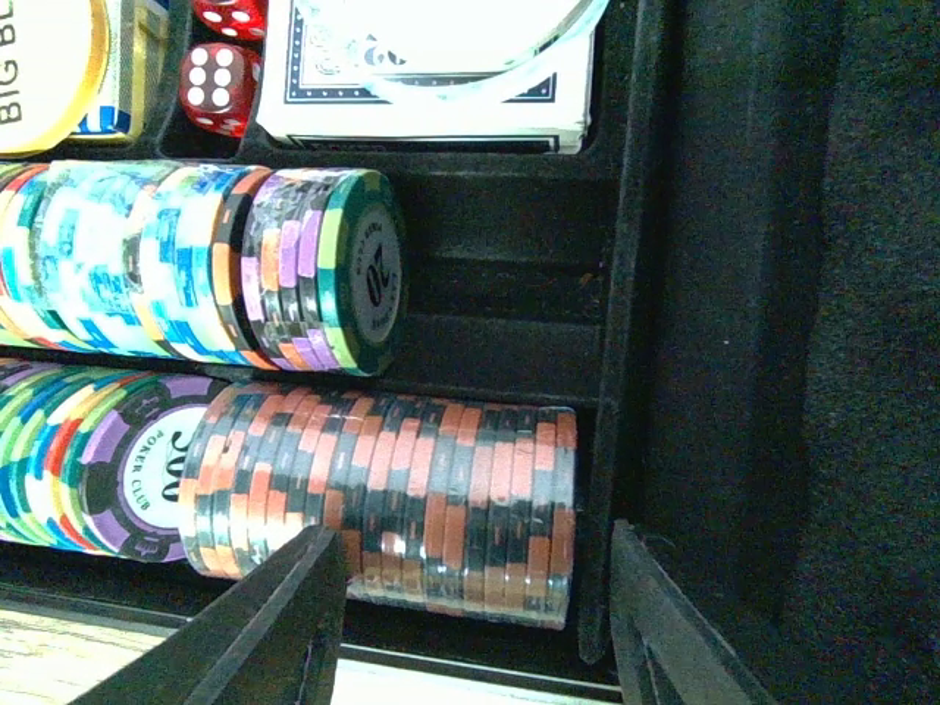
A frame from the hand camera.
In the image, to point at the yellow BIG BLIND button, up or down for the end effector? up
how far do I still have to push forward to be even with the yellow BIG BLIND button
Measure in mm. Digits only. 58
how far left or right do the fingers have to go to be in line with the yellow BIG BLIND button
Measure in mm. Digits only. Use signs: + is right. -87
